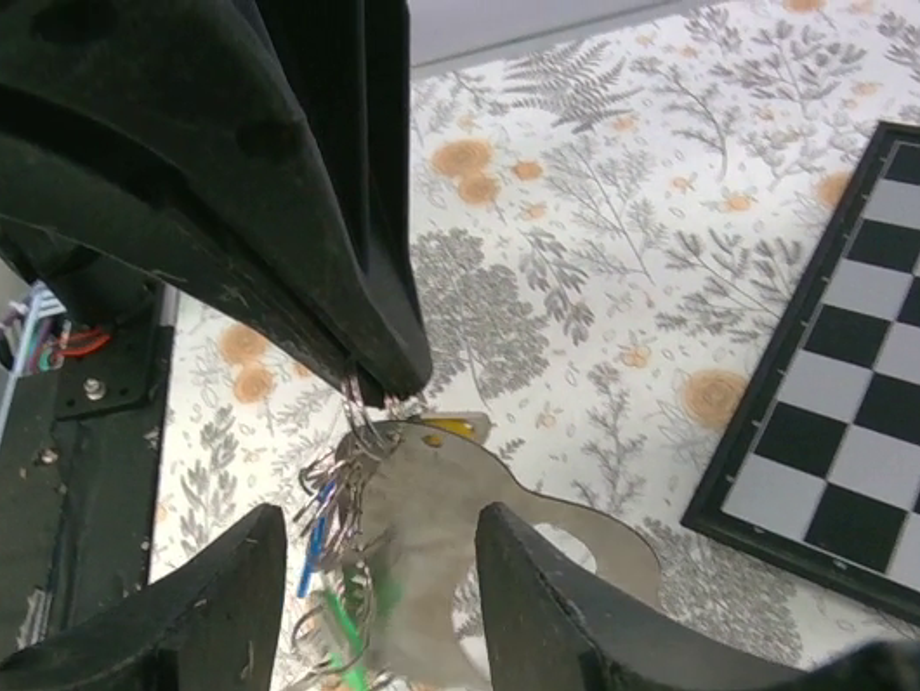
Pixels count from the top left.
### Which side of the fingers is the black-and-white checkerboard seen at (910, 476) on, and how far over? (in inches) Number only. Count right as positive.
+9.7

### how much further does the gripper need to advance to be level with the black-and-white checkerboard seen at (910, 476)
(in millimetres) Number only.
122

